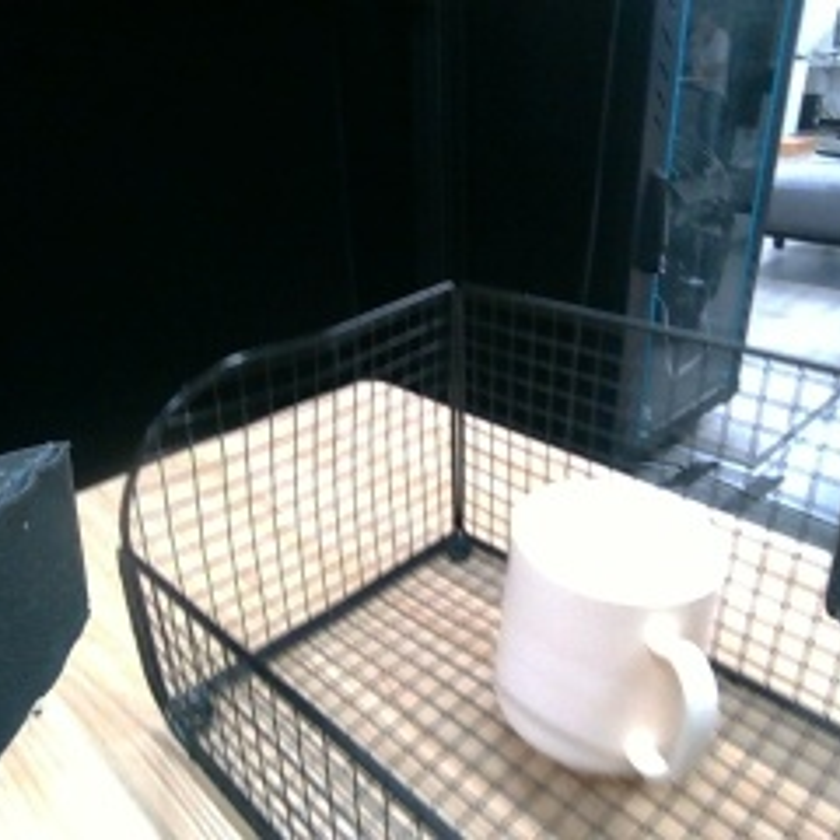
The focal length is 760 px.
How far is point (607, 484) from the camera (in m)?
0.329
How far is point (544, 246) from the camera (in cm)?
145.5
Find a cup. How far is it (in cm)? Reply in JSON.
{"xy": [607, 680], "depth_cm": 27.0}
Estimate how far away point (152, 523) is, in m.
0.500
